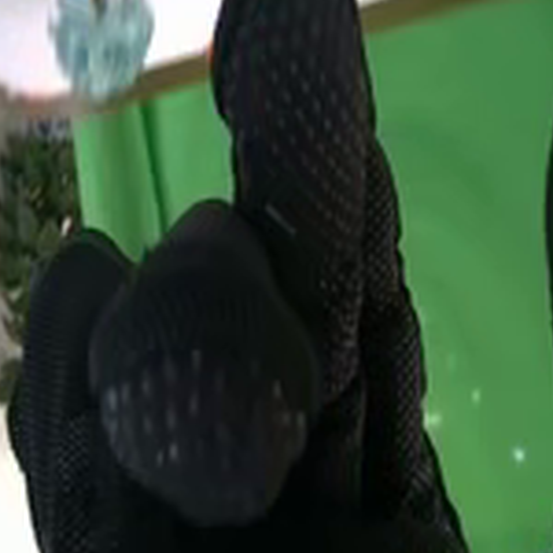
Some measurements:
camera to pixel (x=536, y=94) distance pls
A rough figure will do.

1.01 m

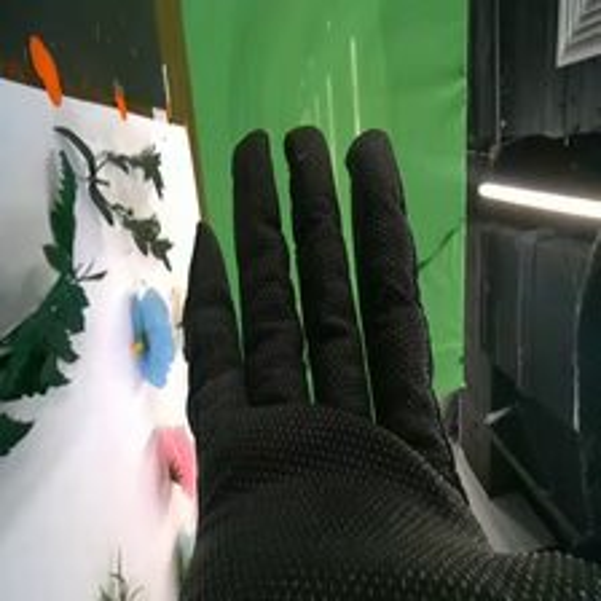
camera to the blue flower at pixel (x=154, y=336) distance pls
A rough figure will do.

0.27 m

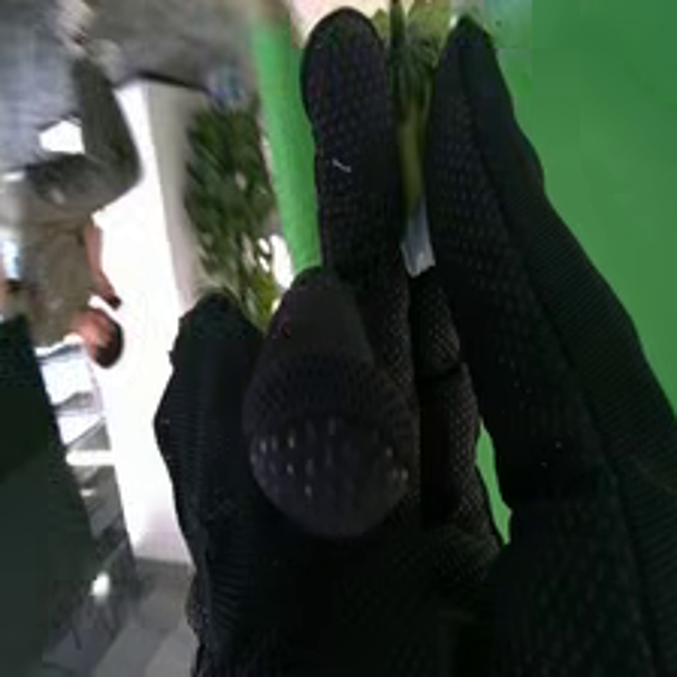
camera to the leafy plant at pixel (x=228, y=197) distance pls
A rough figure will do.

2.64 m

